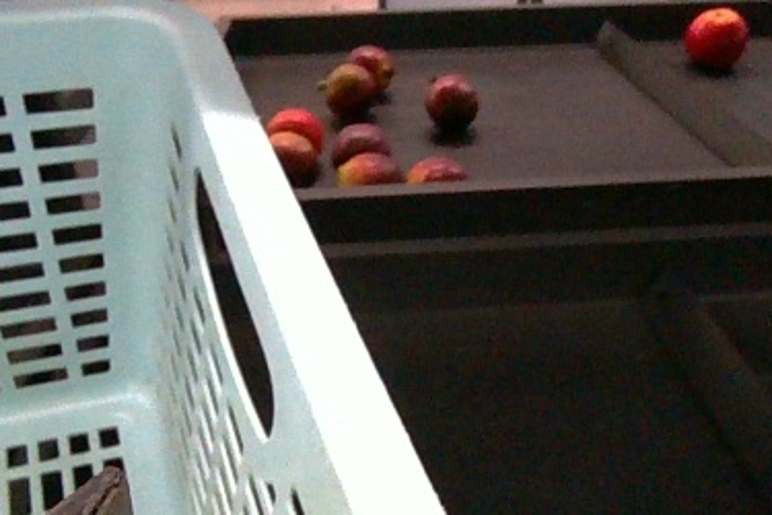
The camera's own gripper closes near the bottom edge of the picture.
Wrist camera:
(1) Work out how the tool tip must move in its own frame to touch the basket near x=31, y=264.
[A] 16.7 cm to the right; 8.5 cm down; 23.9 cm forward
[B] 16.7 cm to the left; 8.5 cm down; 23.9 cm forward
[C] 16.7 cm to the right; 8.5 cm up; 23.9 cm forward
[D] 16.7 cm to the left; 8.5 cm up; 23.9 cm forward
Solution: B
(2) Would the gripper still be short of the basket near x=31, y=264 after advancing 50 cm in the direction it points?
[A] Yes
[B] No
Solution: B
